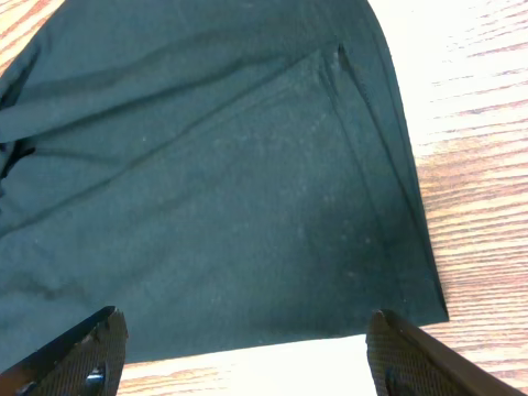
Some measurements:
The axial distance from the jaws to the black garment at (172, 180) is 6 in.
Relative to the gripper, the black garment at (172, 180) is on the left.
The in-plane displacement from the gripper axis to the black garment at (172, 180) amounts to 2 in to the left and 1 in down.
